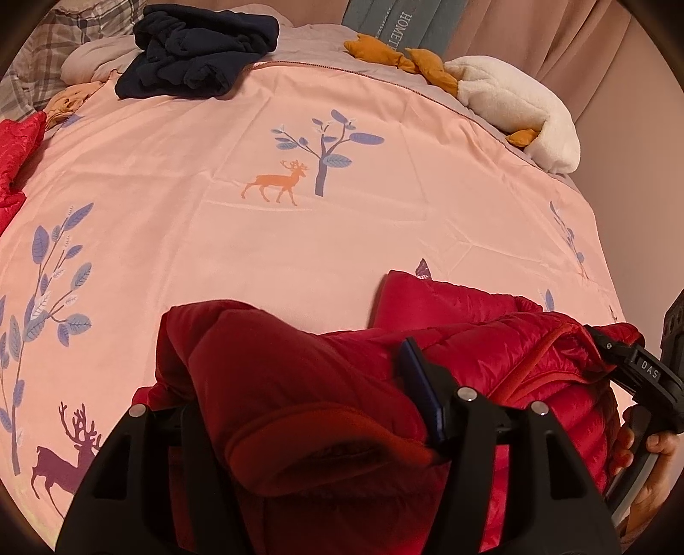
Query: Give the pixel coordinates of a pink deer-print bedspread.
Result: (299, 239)
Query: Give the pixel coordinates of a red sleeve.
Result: (273, 376)
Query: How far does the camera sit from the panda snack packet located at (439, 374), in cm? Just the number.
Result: Not in view
